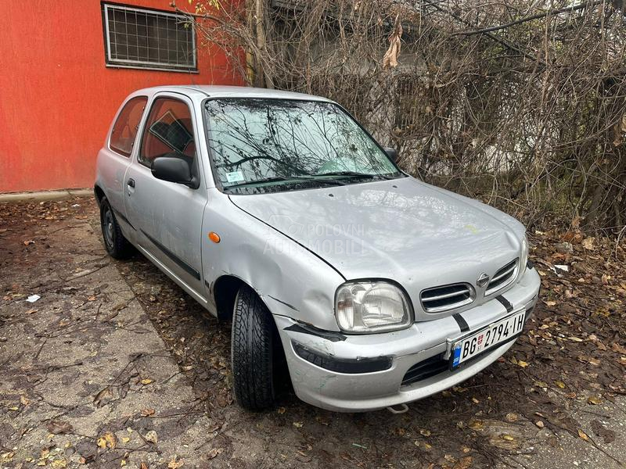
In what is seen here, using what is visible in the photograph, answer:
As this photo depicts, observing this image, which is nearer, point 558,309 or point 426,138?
point 558,309

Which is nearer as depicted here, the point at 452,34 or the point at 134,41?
the point at 452,34

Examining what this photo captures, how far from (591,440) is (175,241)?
8.51ft

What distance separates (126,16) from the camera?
21.4 feet

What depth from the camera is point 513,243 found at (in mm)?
2328

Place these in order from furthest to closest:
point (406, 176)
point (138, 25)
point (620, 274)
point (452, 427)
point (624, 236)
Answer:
point (138, 25), point (624, 236), point (620, 274), point (406, 176), point (452, 427)

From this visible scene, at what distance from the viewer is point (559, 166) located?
5012mm

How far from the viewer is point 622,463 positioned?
211 centimetres

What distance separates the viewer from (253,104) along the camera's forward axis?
9.75 feet

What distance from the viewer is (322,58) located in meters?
6.12

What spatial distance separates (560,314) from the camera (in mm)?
3500

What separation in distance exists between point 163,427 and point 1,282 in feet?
8.45

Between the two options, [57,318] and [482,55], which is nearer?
[57,318]

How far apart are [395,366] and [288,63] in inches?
221

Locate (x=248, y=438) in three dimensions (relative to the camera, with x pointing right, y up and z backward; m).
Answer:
(-0.33, -1.03, -2.21)

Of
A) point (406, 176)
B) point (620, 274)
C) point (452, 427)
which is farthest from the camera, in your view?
point (620, 274)

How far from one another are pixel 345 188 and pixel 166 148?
1366 mm

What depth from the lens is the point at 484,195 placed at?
17.7 feet

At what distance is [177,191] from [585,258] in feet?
13.9

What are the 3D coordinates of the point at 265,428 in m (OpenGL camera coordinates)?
(-0.25, -1.01, -2.27)

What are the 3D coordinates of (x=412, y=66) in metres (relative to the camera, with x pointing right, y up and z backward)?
(1.29, 2.18, -5.63)

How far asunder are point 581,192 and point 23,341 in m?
5.73

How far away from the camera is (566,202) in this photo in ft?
17.4
